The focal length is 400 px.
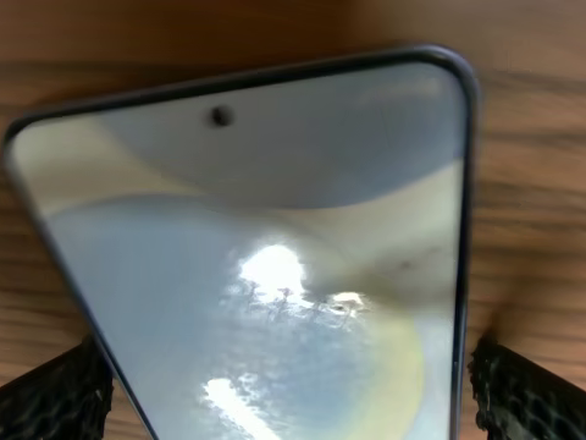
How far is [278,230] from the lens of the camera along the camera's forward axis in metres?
0.074

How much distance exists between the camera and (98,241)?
0.077m

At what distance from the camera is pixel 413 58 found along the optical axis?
0.062 meters

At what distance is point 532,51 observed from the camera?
0.204ft

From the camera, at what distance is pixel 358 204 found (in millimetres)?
71

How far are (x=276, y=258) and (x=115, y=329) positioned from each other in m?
0.041

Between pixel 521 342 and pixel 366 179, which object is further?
pixel 521 342

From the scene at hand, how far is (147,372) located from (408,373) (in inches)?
2.41

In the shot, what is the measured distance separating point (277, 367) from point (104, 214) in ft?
0.163

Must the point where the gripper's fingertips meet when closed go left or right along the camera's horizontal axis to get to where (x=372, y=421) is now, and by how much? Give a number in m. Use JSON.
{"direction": "right", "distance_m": 0.020}

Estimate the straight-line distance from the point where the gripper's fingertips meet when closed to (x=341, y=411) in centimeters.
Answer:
1.8

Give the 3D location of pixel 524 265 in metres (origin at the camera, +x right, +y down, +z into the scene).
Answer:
(0.048, 0.010, 0.082)

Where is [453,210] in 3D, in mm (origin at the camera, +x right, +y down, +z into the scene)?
(30, -2, 72)

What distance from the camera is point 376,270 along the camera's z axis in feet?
0.256

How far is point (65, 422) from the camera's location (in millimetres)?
80

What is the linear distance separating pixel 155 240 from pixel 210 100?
29mm

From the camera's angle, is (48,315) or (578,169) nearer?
(578,169)

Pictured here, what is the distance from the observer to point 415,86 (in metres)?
0.062

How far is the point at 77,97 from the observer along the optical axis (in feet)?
0.222

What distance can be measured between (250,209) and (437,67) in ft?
0.128

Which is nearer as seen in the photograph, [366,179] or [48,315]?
[366,179]

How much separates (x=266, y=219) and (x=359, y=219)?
1.7 cm

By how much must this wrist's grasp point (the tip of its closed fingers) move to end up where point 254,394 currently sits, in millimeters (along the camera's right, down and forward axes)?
(-9, 8, 0)

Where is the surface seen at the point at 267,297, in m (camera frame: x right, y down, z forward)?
(-0.005, 0.016, 0.081)
